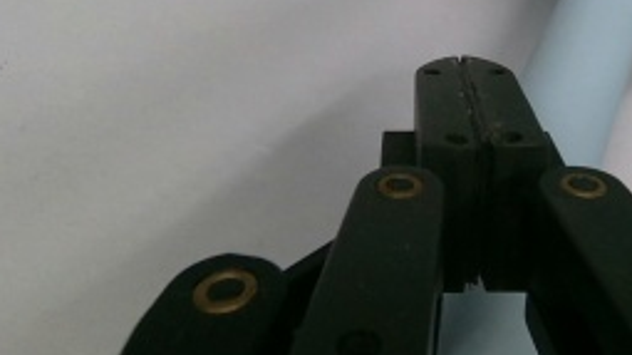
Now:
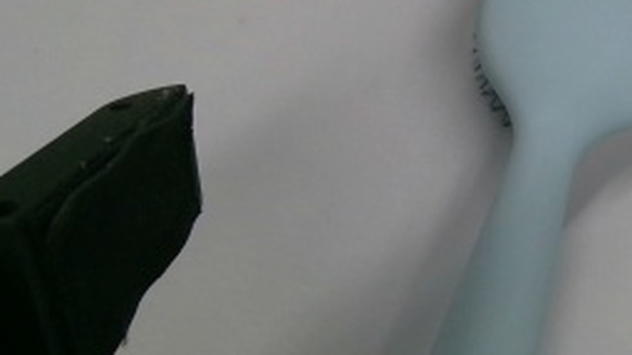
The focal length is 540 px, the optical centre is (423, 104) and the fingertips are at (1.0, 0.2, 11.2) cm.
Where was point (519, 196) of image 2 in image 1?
[574, 47]
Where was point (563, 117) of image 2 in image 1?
out of view
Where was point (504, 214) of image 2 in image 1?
[549, 70]
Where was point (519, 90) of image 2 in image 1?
out of view
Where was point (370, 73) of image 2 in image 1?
out of view
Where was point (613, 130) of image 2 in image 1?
out of view
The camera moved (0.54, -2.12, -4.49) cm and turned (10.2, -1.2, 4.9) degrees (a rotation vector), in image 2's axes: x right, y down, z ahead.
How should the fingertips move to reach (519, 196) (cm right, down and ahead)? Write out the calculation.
Match in image 1: (574, 47)
Lens distortion: small
Without the rotation = (574, 47) rotated by (-10.2, 1.2, -4.9) degrees = (584, 130)
Disparity in y = 130 - 196 = -66 px
Pixels from centre = 130 - 104 = 26 px
Depth = (focal length * move down - pixels from centre * move ahead) / disparity = (540 * (-2.12) - 26 * (-4.49)) / (-66) = (-1144.8 - (-116.74)) / (-66) = -1028.06 / (-66) = 15.6 cm
Right of the camera = (x - centre x) * depth / focal length = (519 - 423) * 15.6 / 540 = 2.8 cm
Down from the camera = (y - centre y) * depth / focal length = (196 - 104) * 15.6 / 540 = 2.7 cm
Offset = (right, down, depth) - fingertips = (2.8, 2.7, 15.6) - (1.0, 0.2, 11.2) = (1.8, 2.5, 4.4) cm
Would the fingertips close on that exact spot? no
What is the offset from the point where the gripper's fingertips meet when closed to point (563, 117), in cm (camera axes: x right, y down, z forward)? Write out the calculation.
Match in image 1: out of view, so can't triangulate
Depth ≈ 17.1 cm
Right of the camera = (x - centre x) * depth / focal length = (563 - 423) * 17.1 / 540 = 4.4 cm
Down from the camera = (y - centre y) * depth / focal length = (117 - 104) * 17.1 / 540 = 0.4 cm
Offset = (right, down, depth) - fingertips = (4.4, 0.4, 17.1) - (1.0, 0.2, 11.2) = (3.4, 0.2, 5.9) cm
Would the fingertips close on that exact spot? no
